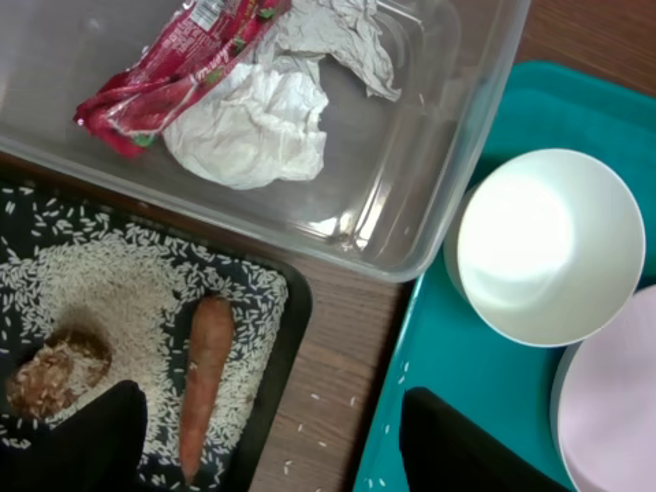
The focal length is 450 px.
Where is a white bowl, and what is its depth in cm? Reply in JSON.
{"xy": [548, 239], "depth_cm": 31.1}
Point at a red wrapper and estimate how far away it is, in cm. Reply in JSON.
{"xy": [213, 29], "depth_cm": 26.4}
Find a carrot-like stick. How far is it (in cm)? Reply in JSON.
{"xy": [213, 319], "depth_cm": 27.2}
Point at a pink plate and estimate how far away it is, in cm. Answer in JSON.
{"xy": [633, 418], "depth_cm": 32.5}
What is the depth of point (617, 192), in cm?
27.2
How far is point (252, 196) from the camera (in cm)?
29.2
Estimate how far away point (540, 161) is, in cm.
27.8
